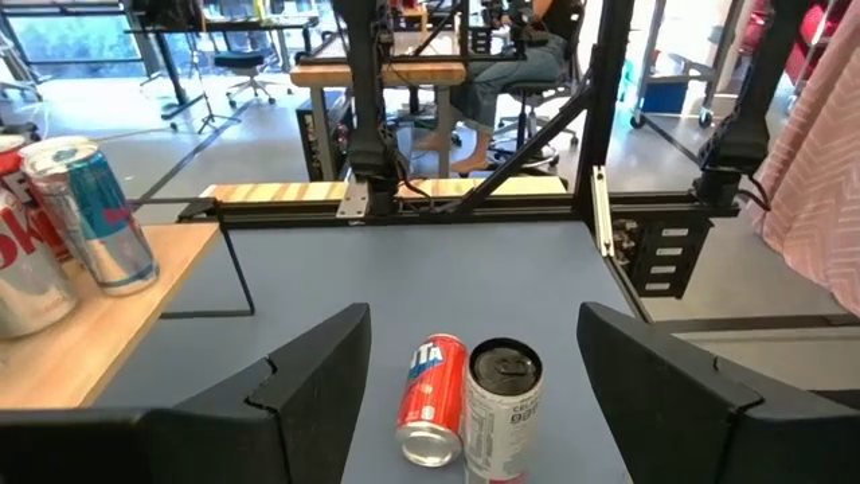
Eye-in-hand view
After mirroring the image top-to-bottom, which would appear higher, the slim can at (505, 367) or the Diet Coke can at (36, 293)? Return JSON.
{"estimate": "the slim can"}
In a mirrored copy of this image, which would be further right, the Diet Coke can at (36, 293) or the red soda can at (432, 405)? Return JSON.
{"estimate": "the Diet Coke can"}
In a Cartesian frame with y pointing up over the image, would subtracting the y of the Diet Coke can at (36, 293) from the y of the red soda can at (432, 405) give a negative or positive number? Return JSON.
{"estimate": "negative"}
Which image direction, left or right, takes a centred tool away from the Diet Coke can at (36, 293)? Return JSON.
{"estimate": "right"}
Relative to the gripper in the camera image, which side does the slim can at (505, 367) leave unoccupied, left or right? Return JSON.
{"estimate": "left"}
